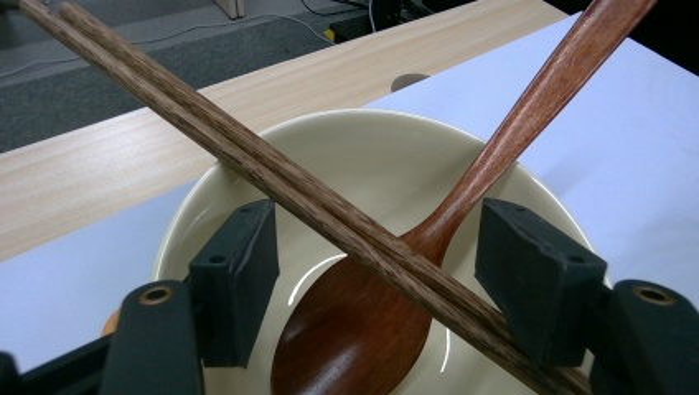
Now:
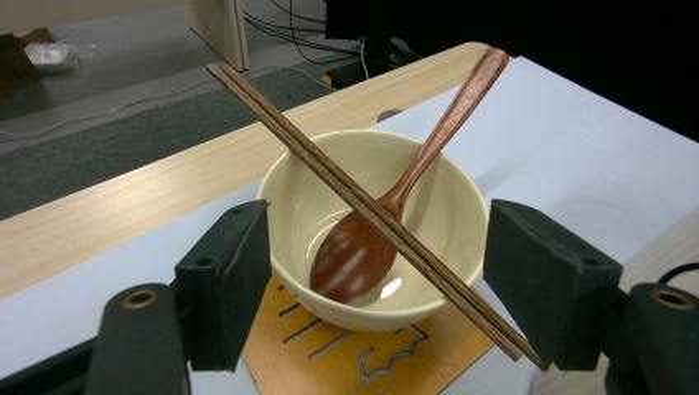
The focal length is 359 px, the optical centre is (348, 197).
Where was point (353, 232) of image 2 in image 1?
[351, 288]
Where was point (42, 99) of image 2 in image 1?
[7, 36]
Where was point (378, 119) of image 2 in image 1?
[392, 87]
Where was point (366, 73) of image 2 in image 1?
[373, 28]
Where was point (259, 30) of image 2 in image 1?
out of view
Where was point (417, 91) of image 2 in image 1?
[445, 50]
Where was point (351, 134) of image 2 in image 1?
[359, 115]
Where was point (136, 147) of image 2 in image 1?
[113, 98]
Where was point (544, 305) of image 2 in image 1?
on the gripper
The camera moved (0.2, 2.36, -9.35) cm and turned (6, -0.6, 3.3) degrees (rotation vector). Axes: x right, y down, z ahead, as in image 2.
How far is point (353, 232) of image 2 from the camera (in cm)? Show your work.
Match in image 1: (351, 288)
Lens distortion: small
Without the rotation = (351, 288) rotated by (-6, 0.6, -3.3) degrees = (361, 329)
Disparity in y = 329 - 232 = 97 px
Pixels from centre = 329 - 197 = 132 px
Depth = (focal length × move down - pixels from centre × move ahead) / disparity = (359 × 2.36 - 132 × (-9.35)) / 97 = (847.24 - (-1234.2)) / 97 = 2081.44 / 97 = 21.5 cm
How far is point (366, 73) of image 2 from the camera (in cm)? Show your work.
Match in image 1: (373, 28)
Lens distortion: small
Without the rotation = (373, 28) rotated by (-6, 0.6, -3.3) degrees = (367, 71)
Disparity in y = 71 - 73 = -2 px, too small to triangulate
Estimated depth ≈ 157.7 cm
